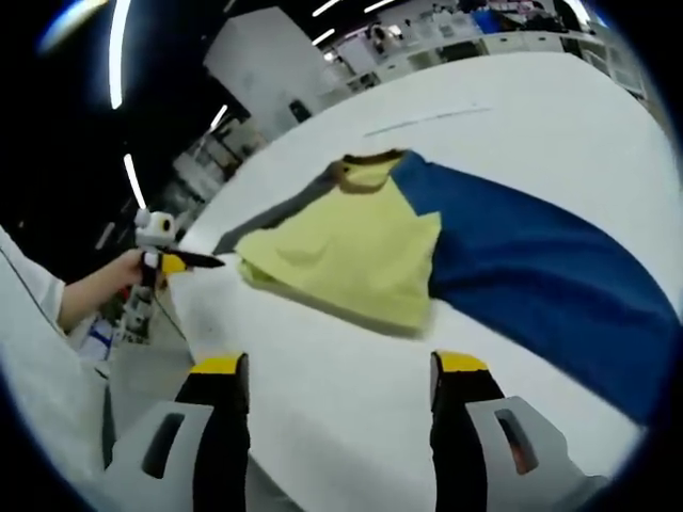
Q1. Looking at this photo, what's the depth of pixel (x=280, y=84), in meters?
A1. Its depth is about 2.288 m.

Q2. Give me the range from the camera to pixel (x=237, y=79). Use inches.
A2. Approximately 90.3 in.

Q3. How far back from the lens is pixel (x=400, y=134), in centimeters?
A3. 36.8 cm, roughly.

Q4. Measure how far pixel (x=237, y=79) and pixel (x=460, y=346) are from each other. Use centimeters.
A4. Close to 372.9 cm.

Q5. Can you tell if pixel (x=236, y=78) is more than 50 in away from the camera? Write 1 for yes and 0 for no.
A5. 1

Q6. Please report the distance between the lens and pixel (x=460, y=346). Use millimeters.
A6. It's 131 mm away.

